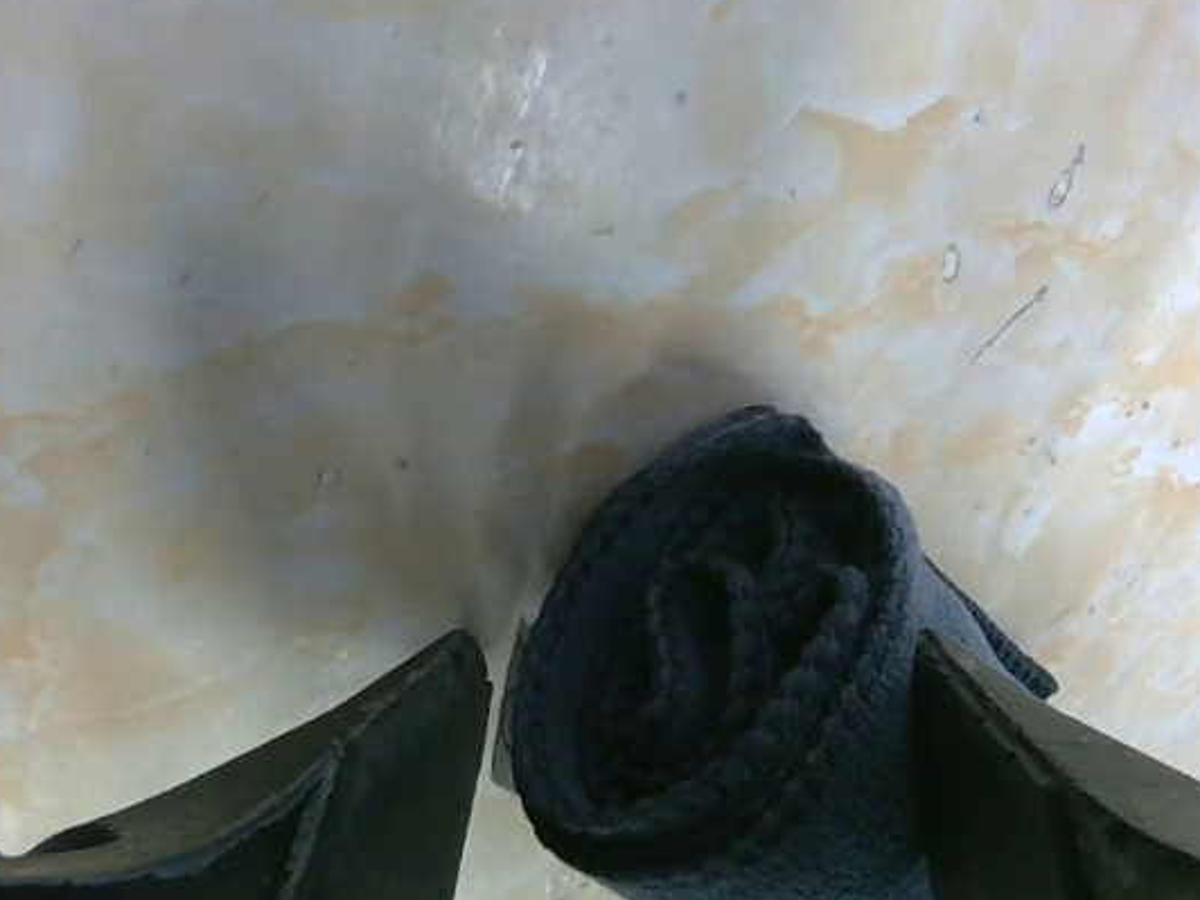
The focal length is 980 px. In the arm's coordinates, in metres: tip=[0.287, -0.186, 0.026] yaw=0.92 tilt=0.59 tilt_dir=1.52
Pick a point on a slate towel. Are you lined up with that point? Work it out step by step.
Slate towel: pixel (709, 698)
Where the gripper would land: (688, 654)
Gap right in the picture ≈ -0.005 m (measured in the arm's xy plane; from this camera angle, the point appears right of the landing spot)
Gap up in the picture ≈ 0.003 m
Picture right, in the arm's axes = (cos(yaw), sin(yaw)) = (cos(0.92), sin(0.92)) = (0.606, 0.796)
Picture up, in the arm's axes = (-sin(yaw), cos(yaw)) = (-0.796, 0.606)
Move = gap right × picture right + gap up × picture up = -0.005 × (0.606, 0.796) + 0.003 × (-0.796, 0.606) = (-0.005, -0.002) m
New position = tip + move = (0.287, -0.186) + (-0.005, -0.002) = (0.282, -0.188) m
Length of the move = √((-0.005)² + (-0.002)²) = 0.005 m
Lined up (within 0.02 m)? 0.005 < 0.02, so yes
